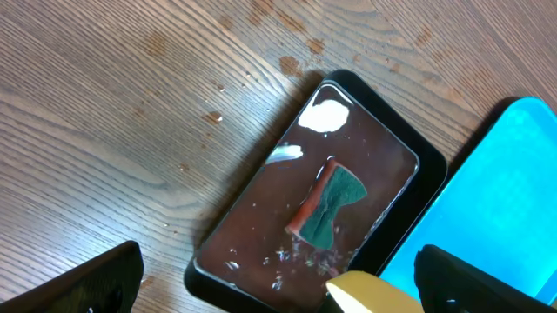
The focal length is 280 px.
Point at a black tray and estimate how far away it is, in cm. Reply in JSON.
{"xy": [383, 148], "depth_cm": 33.9}
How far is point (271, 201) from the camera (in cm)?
31.8
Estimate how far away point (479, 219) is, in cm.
39.5
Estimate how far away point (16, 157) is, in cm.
25.6
